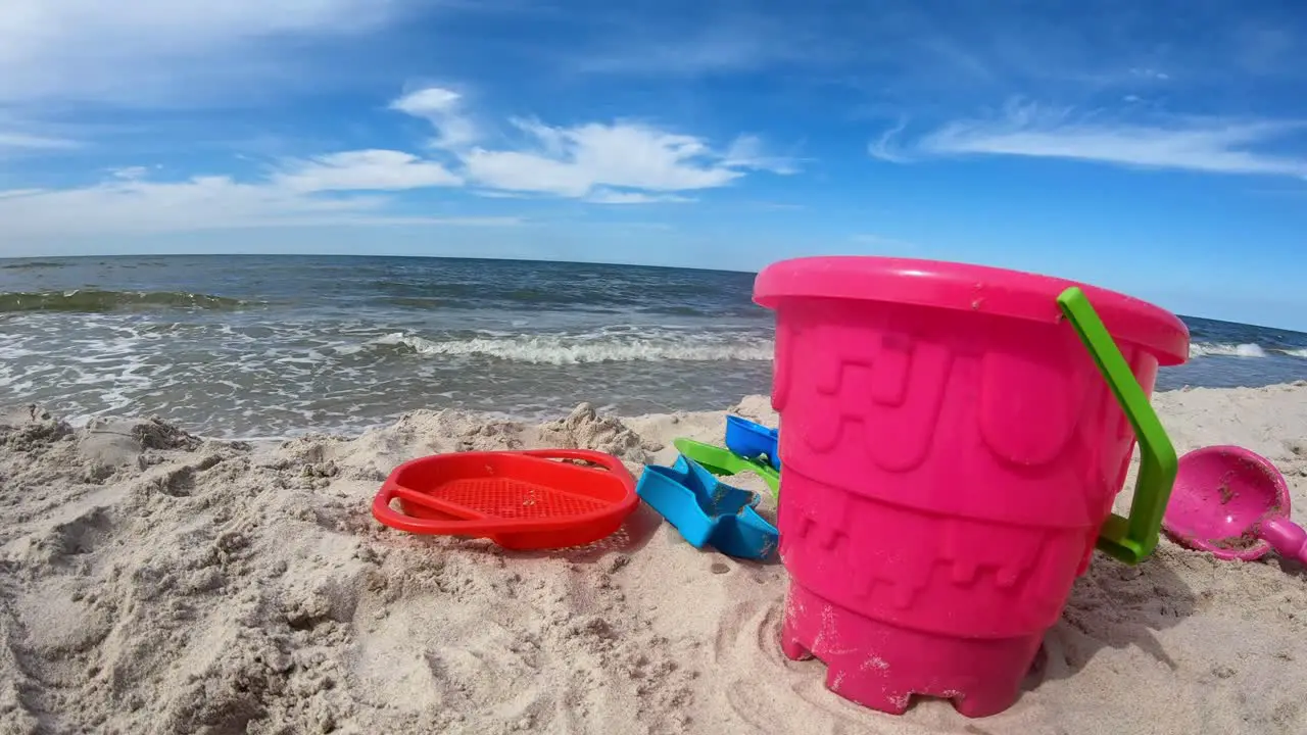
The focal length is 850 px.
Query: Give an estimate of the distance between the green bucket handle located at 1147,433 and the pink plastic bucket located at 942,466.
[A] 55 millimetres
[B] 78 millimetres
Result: B
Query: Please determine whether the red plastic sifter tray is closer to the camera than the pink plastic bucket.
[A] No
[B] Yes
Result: A
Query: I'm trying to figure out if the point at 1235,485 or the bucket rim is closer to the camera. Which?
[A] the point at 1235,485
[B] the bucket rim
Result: B
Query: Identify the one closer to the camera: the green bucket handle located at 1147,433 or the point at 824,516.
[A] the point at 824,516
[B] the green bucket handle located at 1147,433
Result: B
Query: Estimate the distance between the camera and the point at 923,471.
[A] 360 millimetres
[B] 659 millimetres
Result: A
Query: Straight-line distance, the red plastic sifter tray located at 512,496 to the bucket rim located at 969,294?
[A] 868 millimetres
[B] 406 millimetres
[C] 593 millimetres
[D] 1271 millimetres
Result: B
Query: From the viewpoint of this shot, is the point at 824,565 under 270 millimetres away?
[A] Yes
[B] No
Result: B
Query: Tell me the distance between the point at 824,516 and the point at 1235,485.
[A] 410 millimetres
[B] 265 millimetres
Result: A
